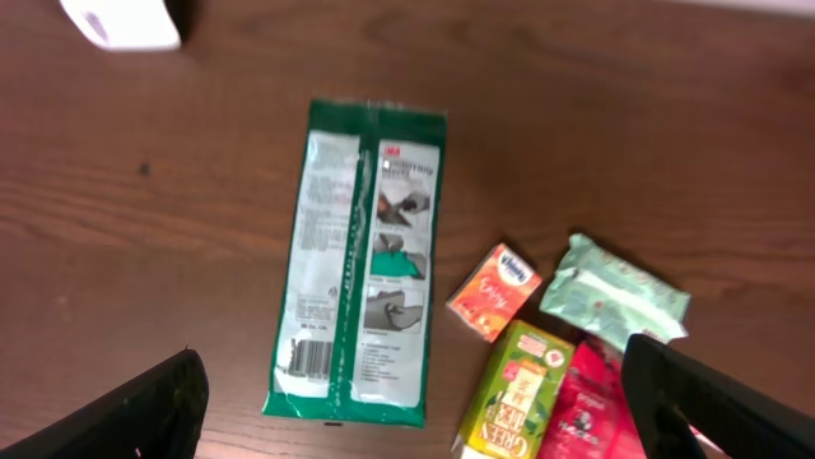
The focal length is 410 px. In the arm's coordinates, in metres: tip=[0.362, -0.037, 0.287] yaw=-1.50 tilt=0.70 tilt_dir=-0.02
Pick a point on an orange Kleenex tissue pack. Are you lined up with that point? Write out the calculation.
Orange Kleenex tissue pack: pixel (502, 282)
Going straight down, the gripper lands at: (380, 350)
Gap right in the image ≈ 0.107 m
Gap up in the image ≈ 0.060 m
Image right, in the arm's axes = (cos(yaw), sin(yaw)) = (cos(-1.50), sin(-1.50)) = (0.071, -0.997)
Image up, in the arm's axes = (-sin(yaw), cos(yaw)) = (0.997, 0.071)
Move = gap right × image right + gap up × image up = 0.107 × (0.071, -0.997) + 0.060 × (0.997, 0.071) = (0.067, -0.102) m
New position = tip + move = (0.362, -0.037) + (0.067, -0.102) = (0.429, -0.139) m
Length of the move = √(0.067² + (-0.102)²) = 0.122 m
Lined up (within 0.02 m)? 0.122 ≥ 0.02, so no
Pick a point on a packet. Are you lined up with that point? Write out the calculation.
Packet: pixel (349, 356)
Going straight down, the gripper lands at: (380, 350)
Gap right in the image ≈ -0.027 m
Gap up in the image ≈ -0.006 m
Image right, in the arm's axes = (cos(yaw), sin(yaw)) = (cos(-1.50), sin(-1.50)) = (0.071, -0.997)
Image up, in the arm's axes = (-sin(yaw), cos(yaw)) = (0.997, 0.071)
Move = gap right × image right + gap up × image up = -0.027 × (0.071, -0.997) + (-0.006) × (0.997, 0.071) = (-0.008, 0.026) m
New position = tip + move = (0.362, -0.037) + (-0.008, 0.026) = (0.354, -0.011) m
Length of the move = √((-0.008)² + 0.026²) = 0.027 m
Lined up (within 0.02 m)? 0.027 ≥ 0.02, so no
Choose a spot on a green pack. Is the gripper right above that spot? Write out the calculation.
Green pack: pixel (507, 416)
Going straight down, the gripper lands at: (380, 350)
Gap right in the image ≈ 0.107 m
Gap up in the image ≈ -0.053 m
Image right, in the arm's axes = (cos(yaw), sin(yaw)) = (cos(-1.50), sin(-1.50)) = (0.071, -0.997)
Image up, in the arm's axes = (-sin(yaw), cos(yaw)) = (0.997, 0.071)
Move = gap right × image right + gap up × image up = 0.107 × (0.071, -0.997) + (-0.053) × (0.997, 0.071) = (-0.045, -0.110) m
New position = tip + move = (0.362, -0.037) + (-0.045, -0.110) = (0.317, -0.147) m
Length of the move = √((-0.045)² + (-0.110)²) = 0.119 m
Lined up (within 0.02 m)? 0.119 ≥ 0.02, so no
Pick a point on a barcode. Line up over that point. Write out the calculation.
Barcode: pixel (310, 365)
Going straight down, the gripper lands at: (380, 350)
Gap right in the image ≈ -0.060 m
Gap up in the image ≈ -0.014 m
Image right, in the arm's axes = (cos(yaw), sin(yaw)) = (cos(-1.50), sin(-1.50)) = (0.071, -0.997)
Image up, in the arm's axes = (-sin(yaw), cos(yaw)) = (0.997, 0.071)
Move = gap right × image right + gap up × image up = -0.060 × (0.071, -0.997) + (-0.014) × (0.997, 0.071) = (-0.018, 0.059) m
New position = tip + move = (0.362, -0.037) + (-0.018, 0.059) = (0.344, 0.022) m
Length of the move = √((-0.018)² + 0.059²) = 0.062 m
Already lined up (within 0.02 m)? 0.062 ≥ 0.02, so no
